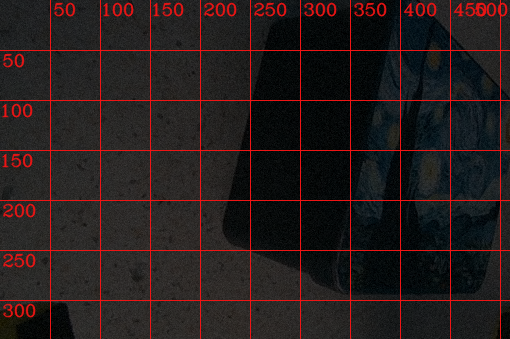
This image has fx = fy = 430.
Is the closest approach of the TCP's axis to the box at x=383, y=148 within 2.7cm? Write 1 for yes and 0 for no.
0
